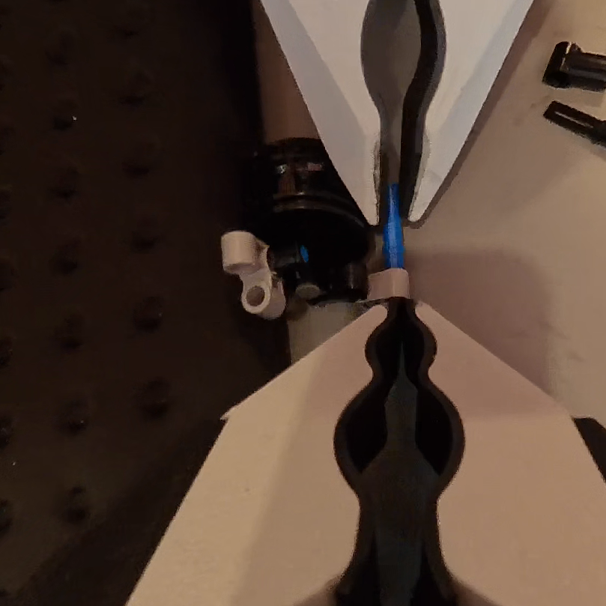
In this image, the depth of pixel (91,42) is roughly 19.5 cm.
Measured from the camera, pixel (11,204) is 18.9 cm away.
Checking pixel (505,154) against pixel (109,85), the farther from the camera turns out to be pixel (109,85).
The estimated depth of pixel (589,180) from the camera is 14.4 cm.
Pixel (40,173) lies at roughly 18.8 cm from the camera.
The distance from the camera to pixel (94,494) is 15.1 cm.
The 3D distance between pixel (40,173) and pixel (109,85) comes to 3.1 cm.
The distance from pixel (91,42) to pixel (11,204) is 5.2 cm.
